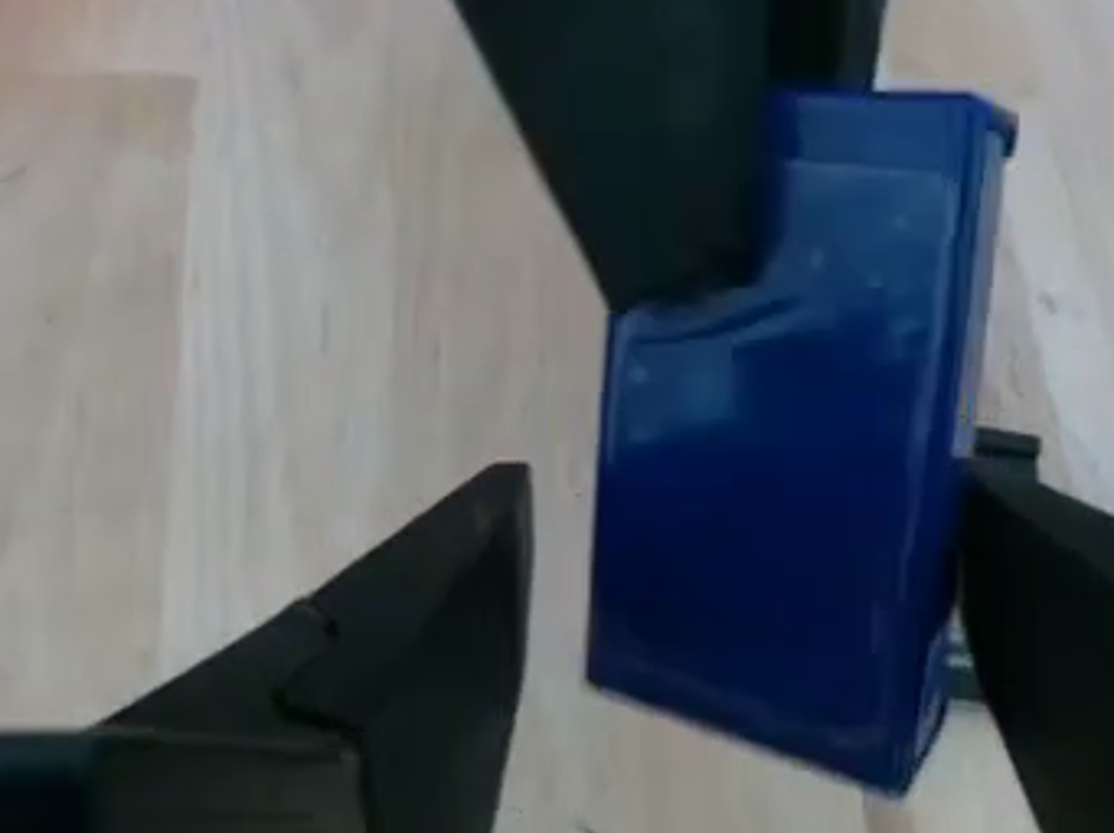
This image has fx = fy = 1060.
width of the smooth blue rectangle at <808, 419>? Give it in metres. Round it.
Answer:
0.03 m
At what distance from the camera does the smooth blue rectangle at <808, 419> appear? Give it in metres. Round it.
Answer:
0.09 m
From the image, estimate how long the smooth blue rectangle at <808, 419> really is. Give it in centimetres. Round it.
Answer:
6 cm
